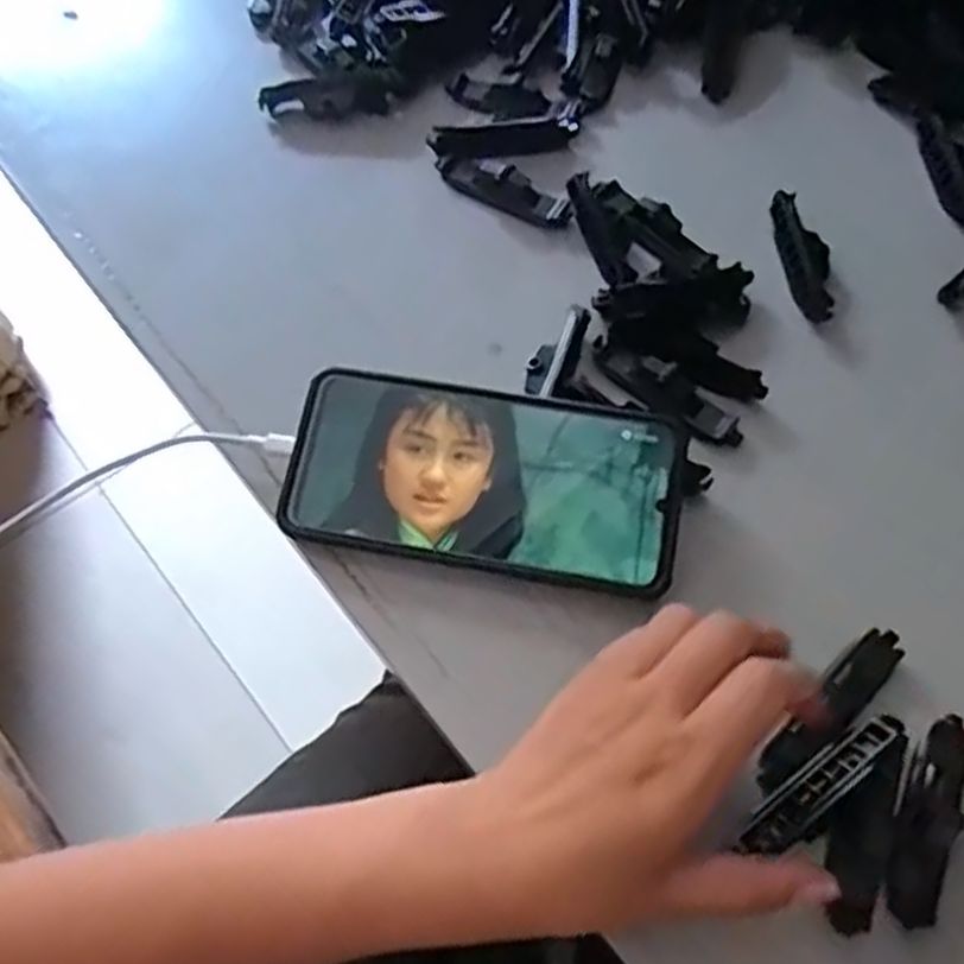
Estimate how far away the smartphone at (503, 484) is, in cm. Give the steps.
Edge pixels: (292, 448), (681, 512)
Physical size across the view ≈ 17.1 cm
Apparent size = √((681 - 292)² + (512 - 448)²) = 394 px
Focal length ≈ 900 px
Distance = focal length × physical size / apparent size = 900 × 17.1 / 394 = 39.1 cm
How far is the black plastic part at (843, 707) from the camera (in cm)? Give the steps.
Edge pixels: (895, 633), (760, 787)
Physical size across the view ≈ 8.2 cm
Apparent size = √((895 - 760)² + (787 - 633)²) = 205 px
Distance = focal length × physical size / apparent size = 900 × 8.2 / 205 = 36.0 cm
